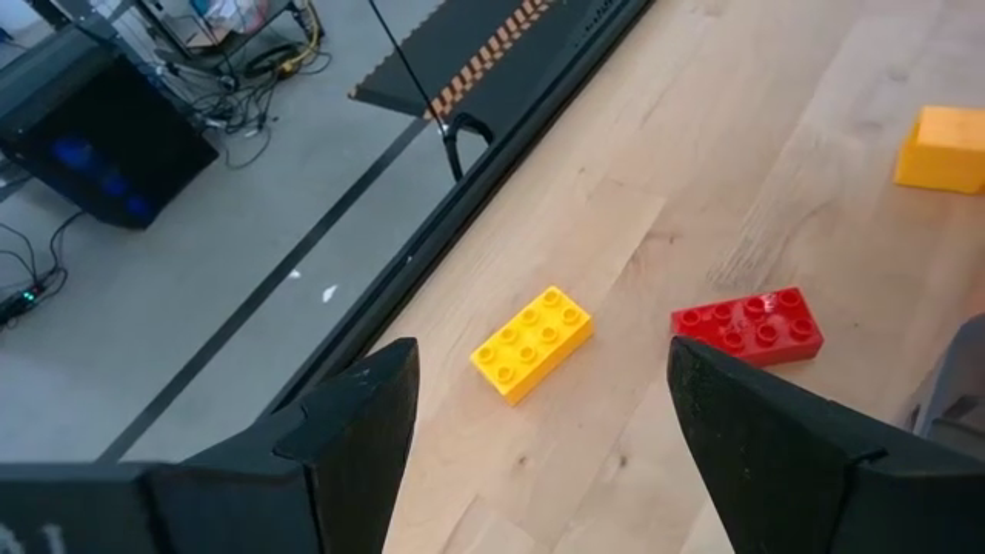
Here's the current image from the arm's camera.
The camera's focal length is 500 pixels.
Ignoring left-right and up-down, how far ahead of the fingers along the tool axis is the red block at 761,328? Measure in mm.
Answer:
Ignoring sideways offset, the red block at 761,328 is ahead of the fingertips along the gripper's axis by 123 millimetres.
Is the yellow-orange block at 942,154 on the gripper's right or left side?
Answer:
With respect to the fingers, the yellow-orange block at 942,154 is located on the right.
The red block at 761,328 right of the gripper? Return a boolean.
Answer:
True
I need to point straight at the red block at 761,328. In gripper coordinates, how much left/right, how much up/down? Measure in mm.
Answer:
To line the gripper up with the red block at 761,328 in its own frame, it should move 118 millimetres right and 48 millimetres down.
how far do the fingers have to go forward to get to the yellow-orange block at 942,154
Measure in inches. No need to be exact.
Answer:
Projected onto the approach axis, the distance from the fingertips to the yellow-orange block at 942,154 comes to 7 inches.
